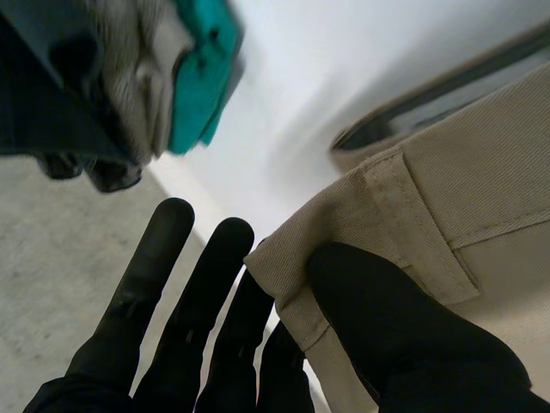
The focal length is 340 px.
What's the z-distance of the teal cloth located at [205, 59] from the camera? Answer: Approximately 22.2 cm
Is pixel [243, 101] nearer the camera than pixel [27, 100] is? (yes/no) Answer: No
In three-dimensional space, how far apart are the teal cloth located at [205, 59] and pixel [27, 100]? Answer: Approximately 10.4 cm
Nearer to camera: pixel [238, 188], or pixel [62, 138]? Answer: Pixel [62, 138]
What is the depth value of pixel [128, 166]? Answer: Approximately 31.1 cm
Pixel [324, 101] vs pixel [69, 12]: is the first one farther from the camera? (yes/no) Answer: Yes
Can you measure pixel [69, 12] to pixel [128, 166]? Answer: Approximately 16.7 cm
